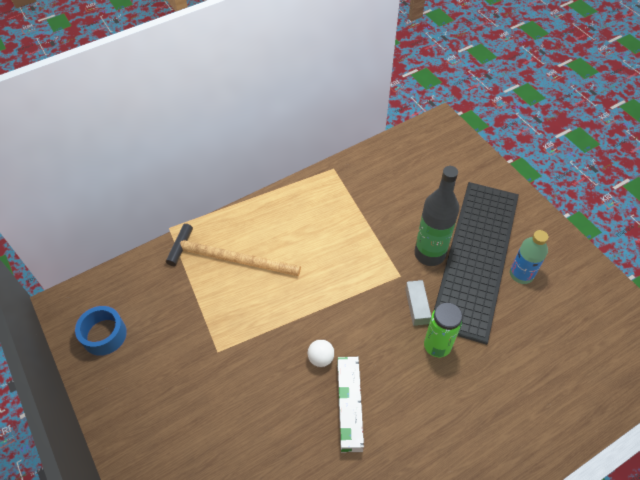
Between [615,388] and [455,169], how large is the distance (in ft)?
1.880

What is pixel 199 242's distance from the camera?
1502 mm

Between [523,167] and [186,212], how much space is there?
4.956 ft

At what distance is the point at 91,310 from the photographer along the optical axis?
53.00 inches

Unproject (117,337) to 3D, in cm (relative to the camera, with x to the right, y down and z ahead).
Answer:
(-43.7, 21.1, 132.2)

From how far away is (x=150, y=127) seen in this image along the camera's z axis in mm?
1607

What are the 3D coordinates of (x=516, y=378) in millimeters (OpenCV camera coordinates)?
(417, 294, 1298)

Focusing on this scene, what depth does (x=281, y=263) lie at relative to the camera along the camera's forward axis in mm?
1435

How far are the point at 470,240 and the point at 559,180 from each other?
1342 mm

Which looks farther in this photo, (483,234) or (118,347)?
(483,234)

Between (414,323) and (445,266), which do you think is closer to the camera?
(414,323)

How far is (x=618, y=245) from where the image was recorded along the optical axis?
2427mm

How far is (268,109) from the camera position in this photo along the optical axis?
1797 mm

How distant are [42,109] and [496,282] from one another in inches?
43.85

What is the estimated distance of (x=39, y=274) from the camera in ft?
5.849

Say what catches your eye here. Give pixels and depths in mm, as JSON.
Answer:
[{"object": "keyboard", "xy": [478, 258], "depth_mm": 1447}, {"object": "jar", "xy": [443, 329], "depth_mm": 1219}]

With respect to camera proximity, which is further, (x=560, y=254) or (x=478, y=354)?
(x=560, y=254)

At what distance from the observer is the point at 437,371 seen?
4.294 feet
